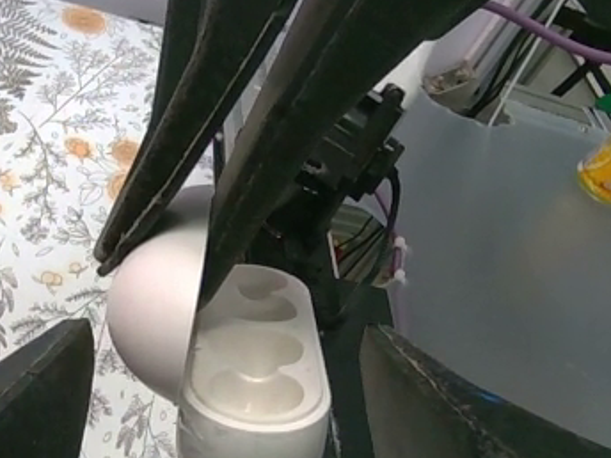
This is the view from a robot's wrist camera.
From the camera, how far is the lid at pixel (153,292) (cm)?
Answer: 10.2
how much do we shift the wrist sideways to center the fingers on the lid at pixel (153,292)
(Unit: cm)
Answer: 1.0 left
